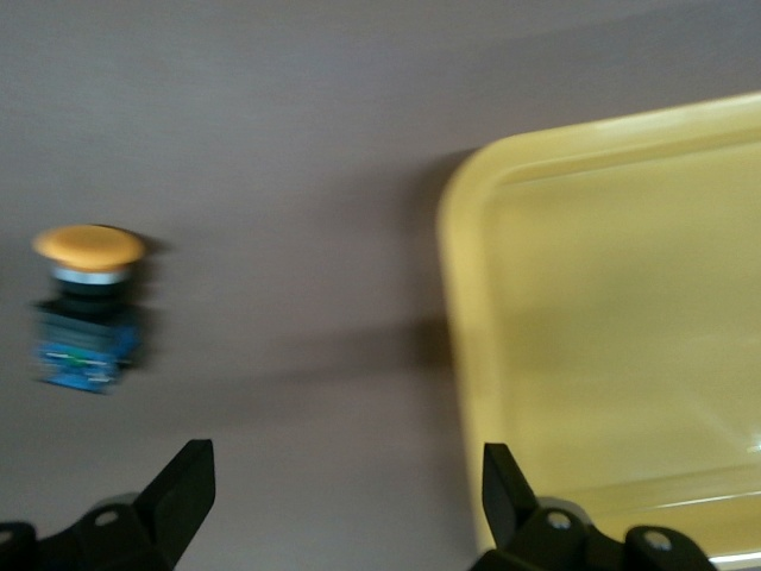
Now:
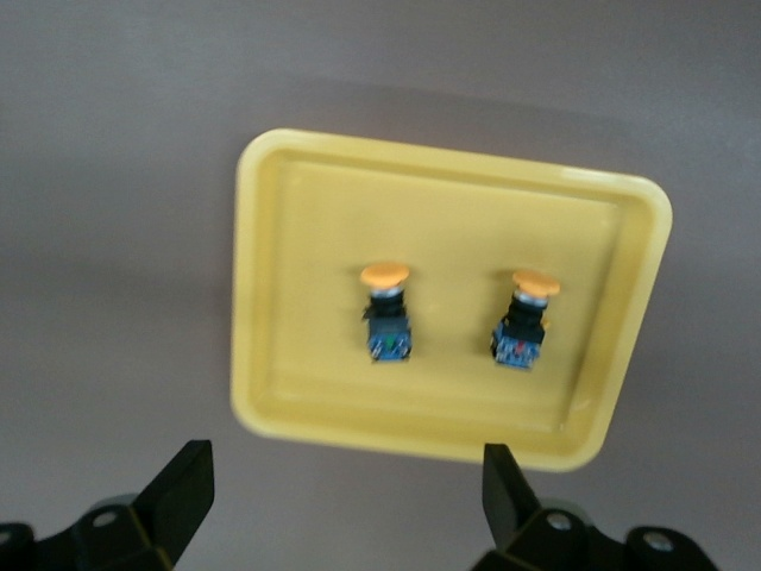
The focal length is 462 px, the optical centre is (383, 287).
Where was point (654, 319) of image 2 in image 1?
out of view
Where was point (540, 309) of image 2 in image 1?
out of view
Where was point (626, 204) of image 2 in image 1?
out of view
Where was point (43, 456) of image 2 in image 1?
out of view
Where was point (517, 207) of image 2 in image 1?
out of view
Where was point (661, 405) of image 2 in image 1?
out of view
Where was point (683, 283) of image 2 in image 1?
out of view
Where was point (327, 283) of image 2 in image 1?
[584, 353]
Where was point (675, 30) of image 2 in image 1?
out of view
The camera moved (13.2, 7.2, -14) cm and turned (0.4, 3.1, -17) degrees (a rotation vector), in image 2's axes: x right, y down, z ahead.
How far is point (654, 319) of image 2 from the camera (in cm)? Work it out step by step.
Same point in image 1: out of view, so can't triangulate
Estimated depth ≈ 39.9 cm
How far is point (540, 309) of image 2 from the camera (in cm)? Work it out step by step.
Same point in image 1: out of view, so can't triangulate
Estimated depth ≈ 37.1 cm
